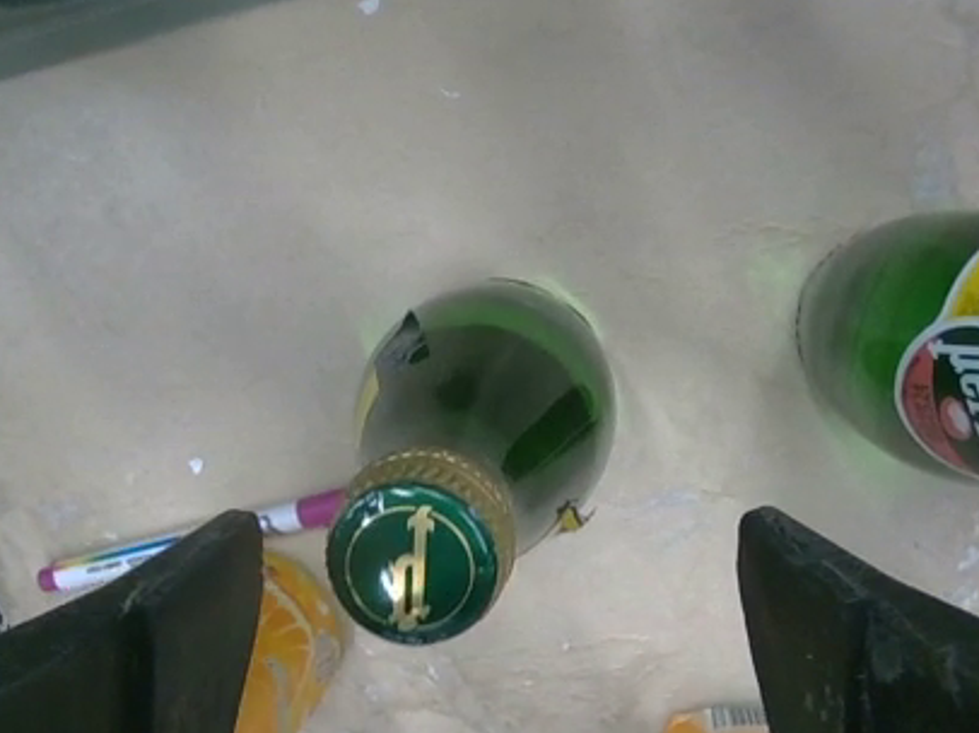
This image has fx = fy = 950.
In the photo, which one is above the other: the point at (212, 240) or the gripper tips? the point at (212, 240)
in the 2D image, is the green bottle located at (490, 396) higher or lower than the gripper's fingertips higher
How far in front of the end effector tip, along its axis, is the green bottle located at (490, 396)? 3.8 cm
